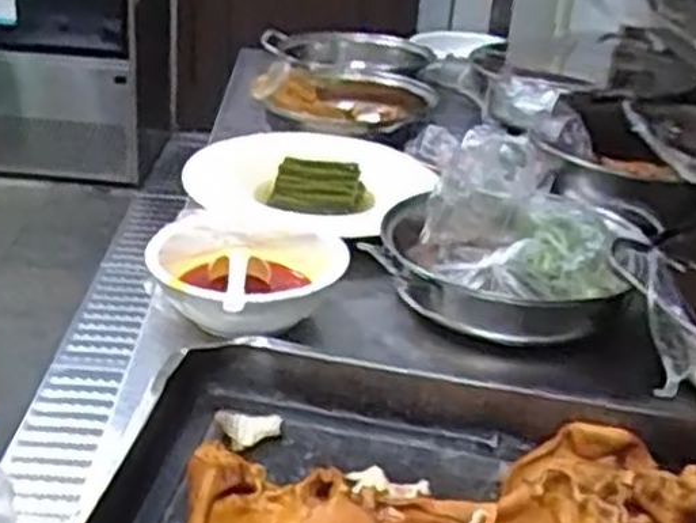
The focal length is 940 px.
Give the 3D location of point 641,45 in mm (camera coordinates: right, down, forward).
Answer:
(476, -351, 1593)

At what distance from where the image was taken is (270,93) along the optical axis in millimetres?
1561

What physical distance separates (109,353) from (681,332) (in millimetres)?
2109

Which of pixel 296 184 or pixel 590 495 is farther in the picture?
pixel 296 184

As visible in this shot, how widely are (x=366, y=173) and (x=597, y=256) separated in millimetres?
460

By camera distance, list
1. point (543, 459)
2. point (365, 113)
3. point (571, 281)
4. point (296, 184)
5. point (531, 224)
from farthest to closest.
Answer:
point (365, 113) > point (296, 184) > point (531, 224) > point (571, 281) > point (543, 459)

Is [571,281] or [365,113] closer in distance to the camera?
[571,281]

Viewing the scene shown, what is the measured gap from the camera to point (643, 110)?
1.425m

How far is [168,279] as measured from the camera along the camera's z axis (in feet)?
2.993

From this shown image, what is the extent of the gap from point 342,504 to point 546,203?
1.808 ft

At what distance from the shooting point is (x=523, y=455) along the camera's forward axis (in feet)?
2.546

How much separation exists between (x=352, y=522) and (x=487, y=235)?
56.4 cm

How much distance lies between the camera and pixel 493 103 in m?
1.558

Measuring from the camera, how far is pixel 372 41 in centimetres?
205.1

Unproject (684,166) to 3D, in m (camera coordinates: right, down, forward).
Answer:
(0.431, -0.121, 1.254)

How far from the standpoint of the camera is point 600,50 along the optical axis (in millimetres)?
1666

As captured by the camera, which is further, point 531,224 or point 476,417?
point 531,224

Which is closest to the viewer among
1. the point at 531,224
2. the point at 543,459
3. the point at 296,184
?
the point at 543,459

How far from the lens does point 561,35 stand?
5.680 feet

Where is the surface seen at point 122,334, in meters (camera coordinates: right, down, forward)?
(-0.675, 0.219, 2.761)

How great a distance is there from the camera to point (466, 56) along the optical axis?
1811 millimetres

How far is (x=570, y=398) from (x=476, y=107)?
93.1cm

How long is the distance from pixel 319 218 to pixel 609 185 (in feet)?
1.260
